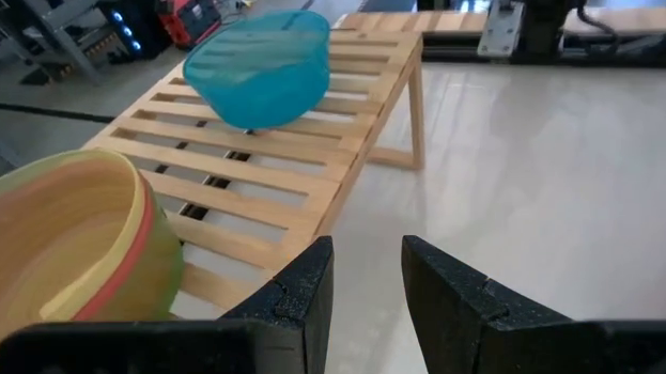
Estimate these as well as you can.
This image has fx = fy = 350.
From this vantage point, how far off is pixel (30, 94), in cm? A rough figure will do. Answer in JSON.
Answer: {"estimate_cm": 303}
From this vantage point, how far off is pixel (129, 58), in cm? A rough figure will do. Answer in JSON.
Answer: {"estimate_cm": 315}
From this vantage point, how far off is pixel (107, 111), in cm? A rough figure will do. Answer in JSON.
Answer: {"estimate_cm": 248}
